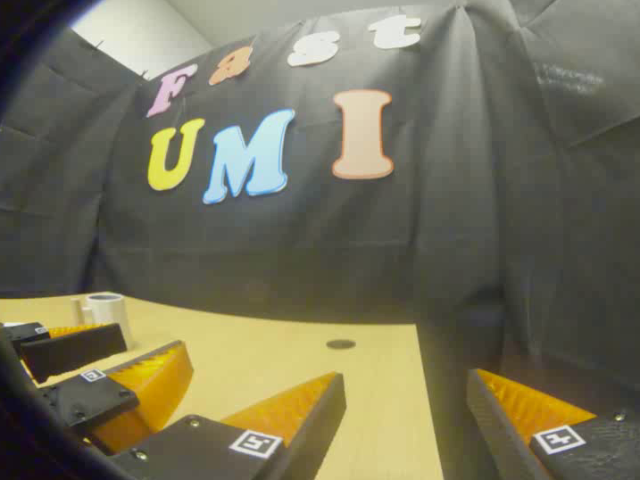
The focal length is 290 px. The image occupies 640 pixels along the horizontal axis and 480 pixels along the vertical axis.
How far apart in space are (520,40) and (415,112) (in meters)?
0.39

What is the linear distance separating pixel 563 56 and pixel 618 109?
0.622ft

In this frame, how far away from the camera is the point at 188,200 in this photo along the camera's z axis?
3.196 ft

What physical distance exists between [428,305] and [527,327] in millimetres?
264

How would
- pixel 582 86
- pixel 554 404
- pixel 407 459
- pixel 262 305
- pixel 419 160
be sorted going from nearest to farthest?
pixel 554 404 → pixel 407 459 → pixel 582 86 → pixel 419 160 → pixel 262 305

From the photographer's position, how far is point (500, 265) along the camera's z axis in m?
0.55

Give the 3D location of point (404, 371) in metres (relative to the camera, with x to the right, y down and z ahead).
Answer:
(0.099, 0.196, 0.327)

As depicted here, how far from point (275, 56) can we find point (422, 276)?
111.6cm

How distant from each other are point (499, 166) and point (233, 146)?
83.9 centimetres

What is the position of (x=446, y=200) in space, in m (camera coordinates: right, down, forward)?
(0.307, -0.114, 0.650)

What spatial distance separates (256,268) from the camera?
83.2 cm

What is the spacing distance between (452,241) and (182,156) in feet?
3.43

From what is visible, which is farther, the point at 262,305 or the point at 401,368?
the point at 262,305

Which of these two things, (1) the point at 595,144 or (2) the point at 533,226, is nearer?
(1) the point at 595,144

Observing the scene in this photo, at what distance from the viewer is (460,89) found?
65.5 cm

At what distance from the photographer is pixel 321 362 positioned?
14.73 inches

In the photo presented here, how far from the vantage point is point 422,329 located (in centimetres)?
64.1

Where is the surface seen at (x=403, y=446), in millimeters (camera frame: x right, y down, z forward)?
(51, 195, 173)

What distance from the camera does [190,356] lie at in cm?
39.7

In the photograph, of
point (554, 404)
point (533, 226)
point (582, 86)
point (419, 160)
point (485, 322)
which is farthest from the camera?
point (419, 160)

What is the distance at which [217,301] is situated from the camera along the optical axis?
34.19 inches

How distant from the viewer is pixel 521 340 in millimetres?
418

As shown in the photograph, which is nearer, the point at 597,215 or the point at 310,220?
the point at 597,215
